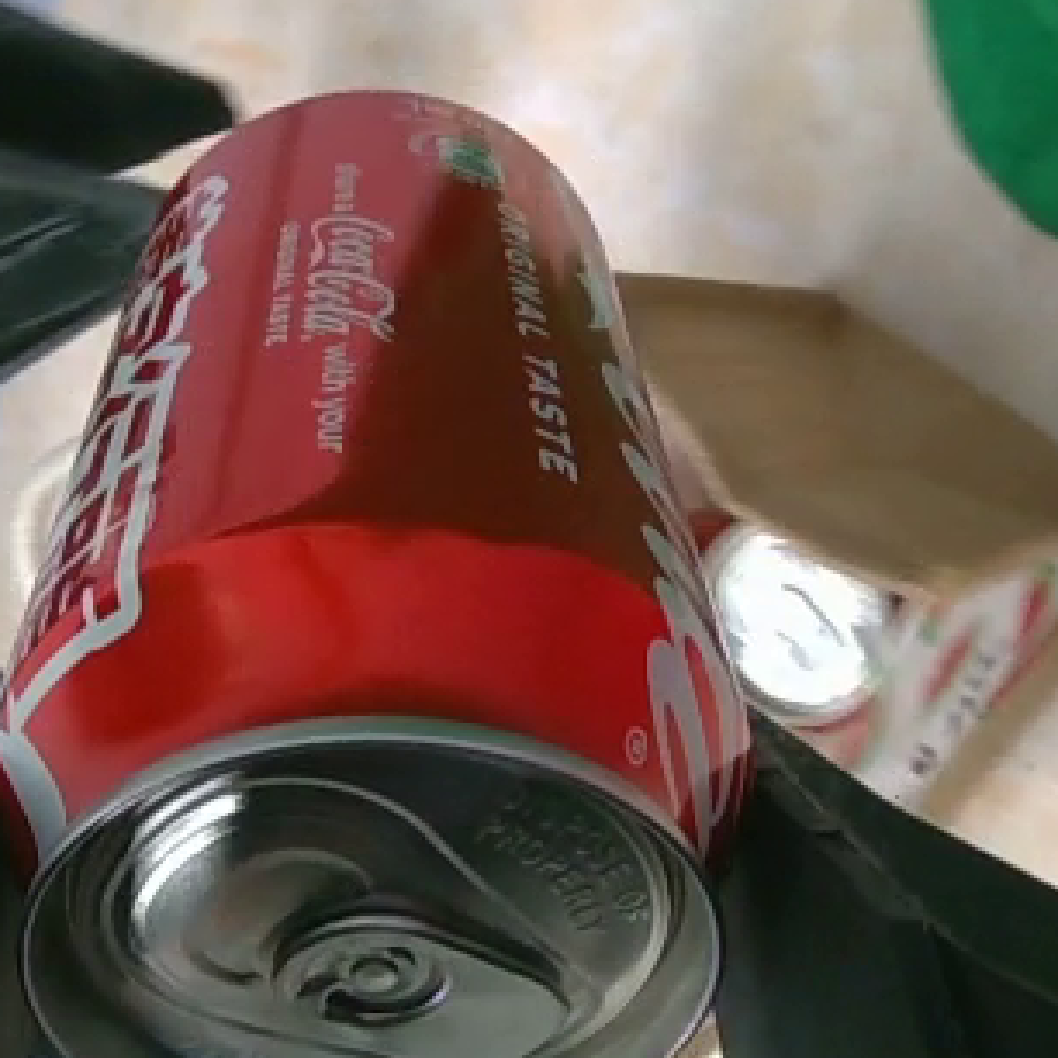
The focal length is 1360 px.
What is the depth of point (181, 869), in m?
0.100
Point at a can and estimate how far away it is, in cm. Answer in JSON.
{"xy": [368, 745], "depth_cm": 9.2}
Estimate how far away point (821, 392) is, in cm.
37.6
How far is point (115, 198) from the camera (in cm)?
29.9
